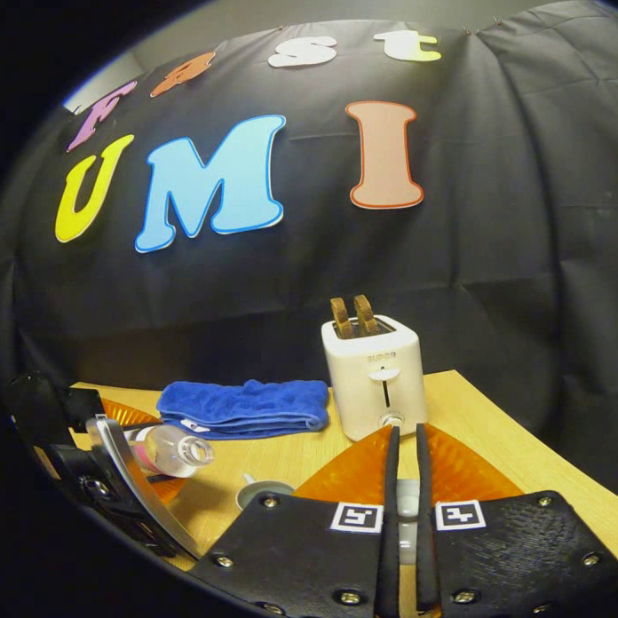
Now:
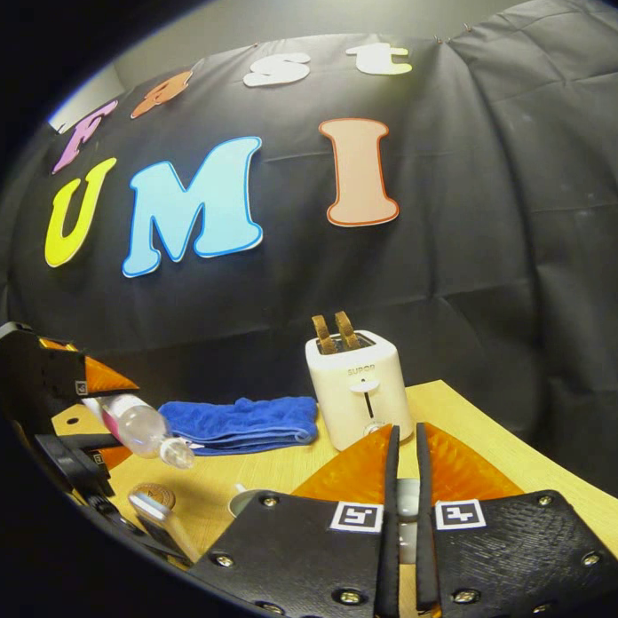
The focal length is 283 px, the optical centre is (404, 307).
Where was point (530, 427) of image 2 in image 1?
[541, 423]
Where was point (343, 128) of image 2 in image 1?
[370, 110]
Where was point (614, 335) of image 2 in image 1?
out of view
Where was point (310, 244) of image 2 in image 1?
[331, 225]
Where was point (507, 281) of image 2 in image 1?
[529, 275]
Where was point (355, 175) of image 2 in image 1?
[381, 157]
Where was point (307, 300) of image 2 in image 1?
[325, 282]
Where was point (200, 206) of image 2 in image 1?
[219, 182]
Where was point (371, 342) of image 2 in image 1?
[391, 328]
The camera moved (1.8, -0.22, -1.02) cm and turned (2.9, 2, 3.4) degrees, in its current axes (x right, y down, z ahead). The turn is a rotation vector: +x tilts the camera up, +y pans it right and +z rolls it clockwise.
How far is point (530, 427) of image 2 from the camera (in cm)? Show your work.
In image 1: (541, 423)
Lens distortion: too large to triangulate
Estimated depth ~ 52.9 cm
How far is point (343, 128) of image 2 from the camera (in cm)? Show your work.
In image 1: (370, 110)
Lens distortion: too large to triangulate
Estimated depth ~ 53.3 cm
